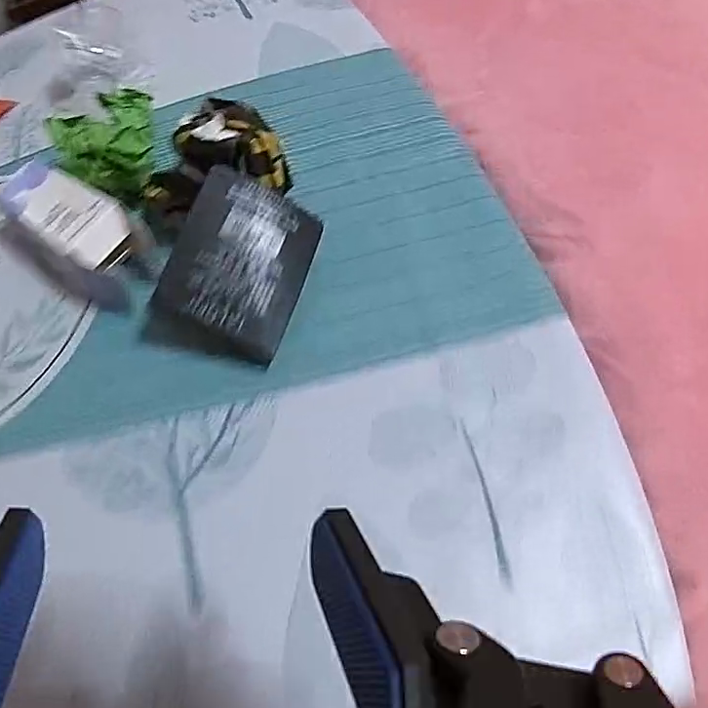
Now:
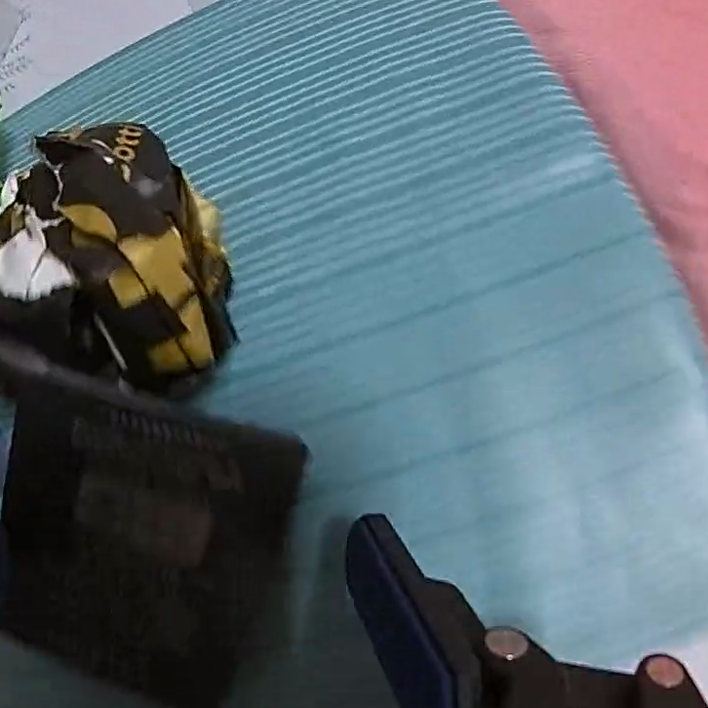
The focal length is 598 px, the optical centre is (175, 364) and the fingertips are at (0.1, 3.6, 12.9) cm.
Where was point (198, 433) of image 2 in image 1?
[281, 203]
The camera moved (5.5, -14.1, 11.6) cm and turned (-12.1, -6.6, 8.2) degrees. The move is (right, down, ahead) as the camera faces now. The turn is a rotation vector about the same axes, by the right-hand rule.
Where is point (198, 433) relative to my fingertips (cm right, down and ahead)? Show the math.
Match in image 1: (281, 203)
Lens distortion: small
With the camera's turn undone = (281, 203) rotated by (12.1, 6.6, -8.2) degrees = (330, 30)
Parallax in y = 30 − 433 = -403 px
Pixels from centre = 30 − 364 = -334 px
Depth = (focal length × move down − pixels from centre × move ahead) ÷ parallax = (598 × (-14.1) − (-334) × 11.6) ÷ (-403) = (-8431.8 − (-3874.4)) ÷ (-403) = -4557.4 ÷ (-403) = 11.3 cm
Right of the camera = (x − centre x) × depth ÷ focal length = (198 − 175) × 11.3 ÷ 598 = 0.4 cm
Down from the camera = (y − centre y) × depth ÷ focal length = (433 − 364) × 11.3 ÷ 598 = 1.3 cm
Offset = (right, down, depth) − fingertips = (0.4, 1.3, 11.3) − (0.1, 3.6, 12.9) = (0.3, -2.3, -1.6) cm
Would the fingertips close on that exact spot? no
